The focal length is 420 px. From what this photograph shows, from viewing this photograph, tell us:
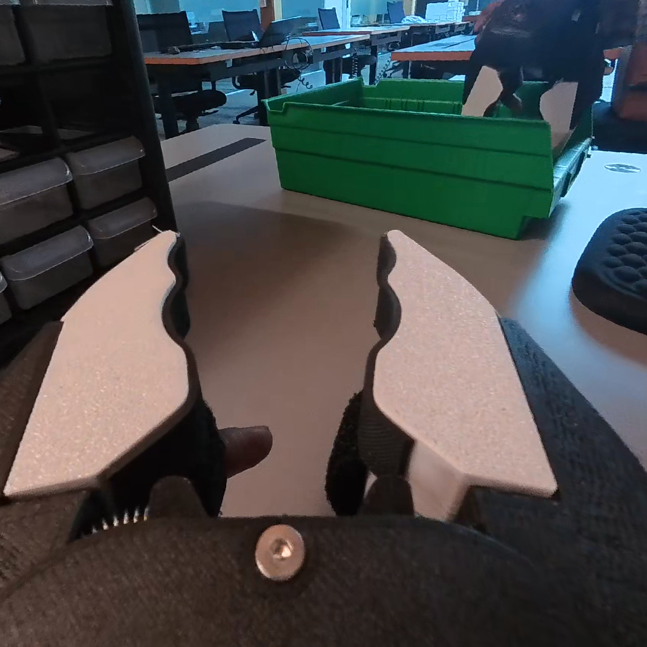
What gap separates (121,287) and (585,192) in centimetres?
50.7

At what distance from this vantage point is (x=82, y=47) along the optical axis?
0.223 m

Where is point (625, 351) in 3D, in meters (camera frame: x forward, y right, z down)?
(0.260, 0.169, 0.011)

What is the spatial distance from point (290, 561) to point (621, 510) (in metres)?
0.046

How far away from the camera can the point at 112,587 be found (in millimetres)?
49

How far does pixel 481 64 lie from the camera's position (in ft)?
1.174

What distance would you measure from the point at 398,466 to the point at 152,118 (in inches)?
11.66

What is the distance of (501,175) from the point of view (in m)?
0.338

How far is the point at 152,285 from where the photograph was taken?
0.097 meters

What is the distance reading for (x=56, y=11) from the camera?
0.201 metres

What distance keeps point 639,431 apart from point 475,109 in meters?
0.309

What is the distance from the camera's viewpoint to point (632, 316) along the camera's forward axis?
0.272 metres

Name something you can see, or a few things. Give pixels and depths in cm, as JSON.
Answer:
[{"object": "green bin", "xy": [407, 155], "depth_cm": 37.0}, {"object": "black cabinet", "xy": [132, 69], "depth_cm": 24.6}]

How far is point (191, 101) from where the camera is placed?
270.6cm

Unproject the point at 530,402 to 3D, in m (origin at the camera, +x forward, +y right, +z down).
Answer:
(0.078, 0.035, 0.012)
